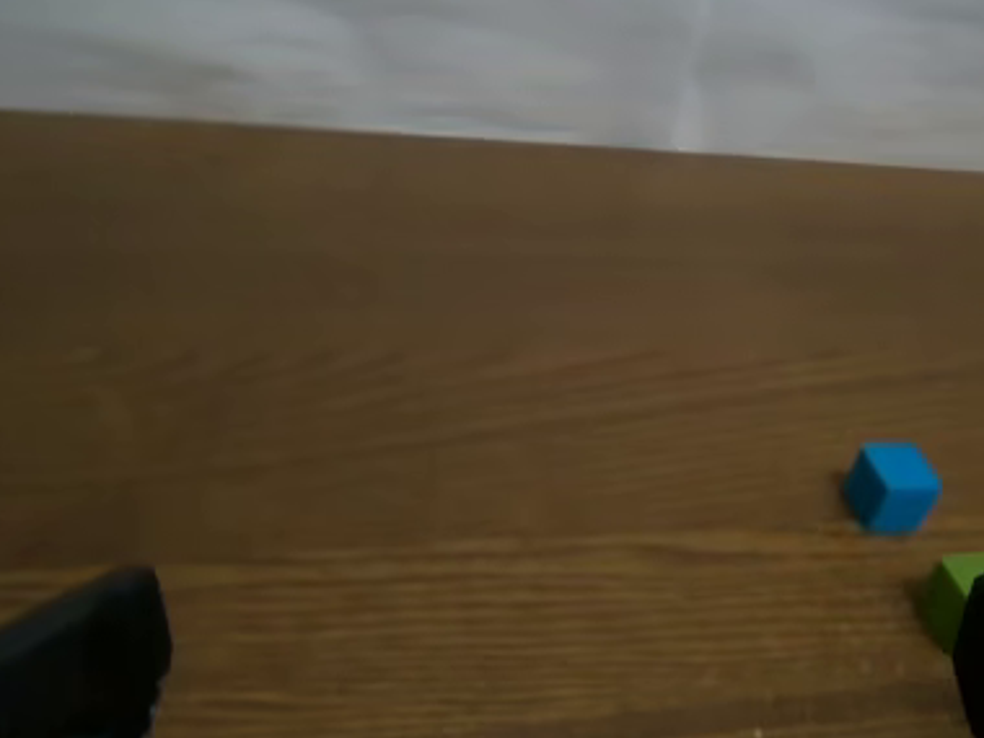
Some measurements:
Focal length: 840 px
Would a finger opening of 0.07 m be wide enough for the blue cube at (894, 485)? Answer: yes
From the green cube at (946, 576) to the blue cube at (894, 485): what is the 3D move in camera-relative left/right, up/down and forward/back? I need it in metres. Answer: 0.01 m left, 0.03 m up, 0.03 m forward
